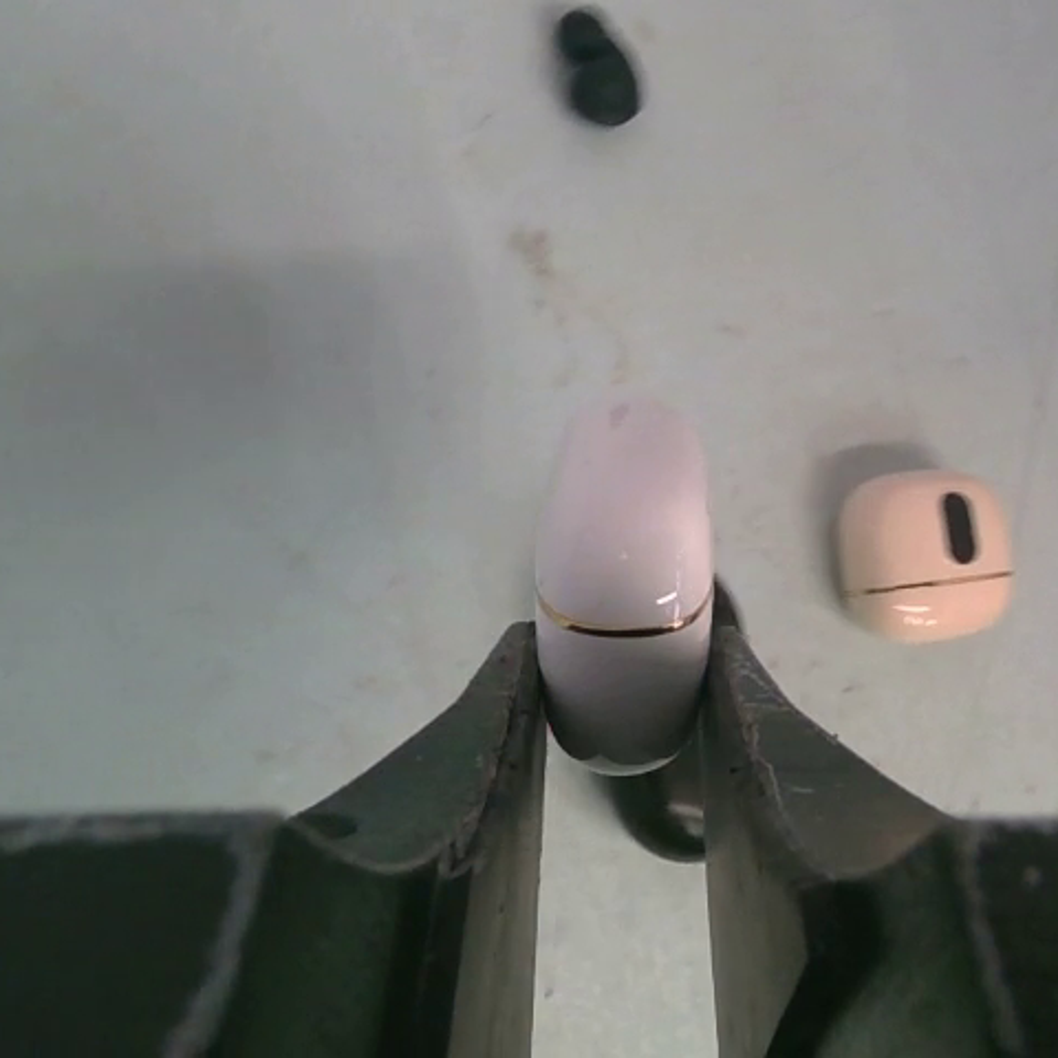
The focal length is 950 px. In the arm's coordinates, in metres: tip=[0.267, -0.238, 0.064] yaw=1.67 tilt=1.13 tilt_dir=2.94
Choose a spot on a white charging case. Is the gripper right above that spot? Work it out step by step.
White charging case: at (624, 530)
Spot straight below the gripper: (489, 653)
Offset right in the picture ≈ -0.021 m, after correcting for the viewing angle (in raw pixels, the point is right of the landing spot)
Offset up in the picture ≈ 0.012 m
Picture right, in the arm's axes = (cos(yaw), sin(yaw)) = (cos(1.67), sin(1.67)) = (-0.099, 0.995)
Picture up, in the arm's axes = (-sin(yaw), cos(yaw)) = (-0.995, -0.099)
Move = offset right × picture right + offset up × picture up = -0.021 × (-0.099, 0.995) + 0.012 × (-0.995, -0.099) = (-0.010, -0.022) m
New position = tip + move = (0.267, -0.238) + (-0.010, -0.022) = (0.257, -0.260) m
Length of the move = √((-0.010)² + (-0.022)²) = 0.024 m
Lined up (within 0.02 m)? 0.024 ≥ 0.02, so no
